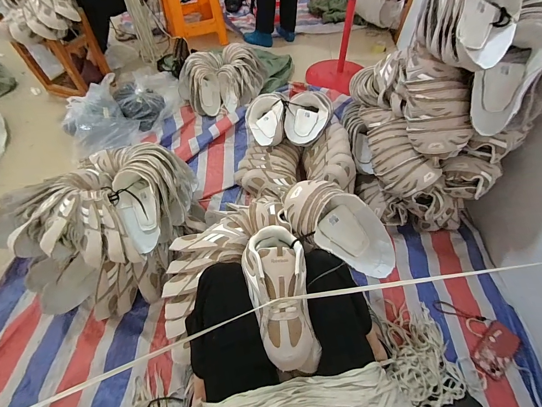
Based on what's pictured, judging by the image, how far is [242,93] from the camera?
1324 millimetres

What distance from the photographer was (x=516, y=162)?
0.770 meters

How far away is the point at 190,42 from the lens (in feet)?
5.488

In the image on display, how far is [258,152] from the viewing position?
1.074 meters

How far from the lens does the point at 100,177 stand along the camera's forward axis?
85.0 cm

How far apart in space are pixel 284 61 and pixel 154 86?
78.1 centimetres

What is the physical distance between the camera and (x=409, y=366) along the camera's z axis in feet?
2.201

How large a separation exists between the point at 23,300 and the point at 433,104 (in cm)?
132.2

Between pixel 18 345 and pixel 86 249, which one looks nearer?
pixel 86 249

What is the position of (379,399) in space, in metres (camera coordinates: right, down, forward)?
(0.171, 0.308, 0.404)

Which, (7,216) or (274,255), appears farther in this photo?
(7,216)

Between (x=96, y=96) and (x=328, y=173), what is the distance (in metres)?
1.096

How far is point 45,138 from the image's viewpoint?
1.220 m

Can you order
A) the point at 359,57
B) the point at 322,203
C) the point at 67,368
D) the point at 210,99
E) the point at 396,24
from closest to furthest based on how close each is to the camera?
the point at 322,203, the point at 67,368, the point at 210,99, the point at 396,24, the point at 359,57

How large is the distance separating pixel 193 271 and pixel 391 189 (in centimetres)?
63.4

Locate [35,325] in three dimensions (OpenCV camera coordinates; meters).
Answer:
(-0.695, 0.361, 0.759)

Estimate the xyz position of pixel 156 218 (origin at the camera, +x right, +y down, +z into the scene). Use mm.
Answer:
(-342, 45, 769)

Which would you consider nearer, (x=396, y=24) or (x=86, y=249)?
(x=86, y=249)

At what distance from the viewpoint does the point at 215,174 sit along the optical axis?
112.2 centimetres

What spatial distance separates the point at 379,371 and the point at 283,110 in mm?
899

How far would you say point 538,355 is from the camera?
695 mm

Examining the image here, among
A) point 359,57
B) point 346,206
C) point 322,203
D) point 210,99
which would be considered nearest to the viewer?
point 322,203

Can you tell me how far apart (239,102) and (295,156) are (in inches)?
19.56
